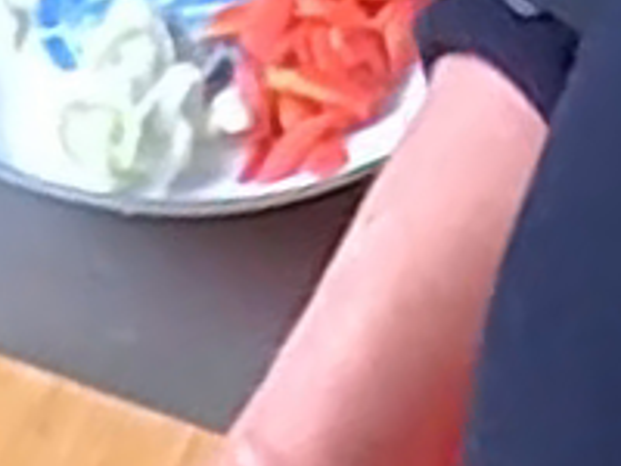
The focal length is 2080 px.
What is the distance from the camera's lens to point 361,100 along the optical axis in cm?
63.6

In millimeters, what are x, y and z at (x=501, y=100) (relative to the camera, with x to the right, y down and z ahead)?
(38, -27, 420)

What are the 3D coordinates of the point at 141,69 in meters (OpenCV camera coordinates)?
(-0.051, -0.049, 0.631)

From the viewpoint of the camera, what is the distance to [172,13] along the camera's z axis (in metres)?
0.66

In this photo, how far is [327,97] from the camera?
633 mm

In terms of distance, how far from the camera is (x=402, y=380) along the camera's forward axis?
0.41 m

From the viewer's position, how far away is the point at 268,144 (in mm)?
627

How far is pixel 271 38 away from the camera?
2.117ft

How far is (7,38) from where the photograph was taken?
65.5 centimetres

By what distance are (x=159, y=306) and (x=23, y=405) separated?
0.214ft

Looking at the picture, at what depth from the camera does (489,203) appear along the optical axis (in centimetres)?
41.9

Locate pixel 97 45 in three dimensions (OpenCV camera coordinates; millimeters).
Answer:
(-65, -58, 638)

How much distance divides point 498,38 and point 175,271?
0.20 m

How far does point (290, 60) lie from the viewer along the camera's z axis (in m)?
0.64
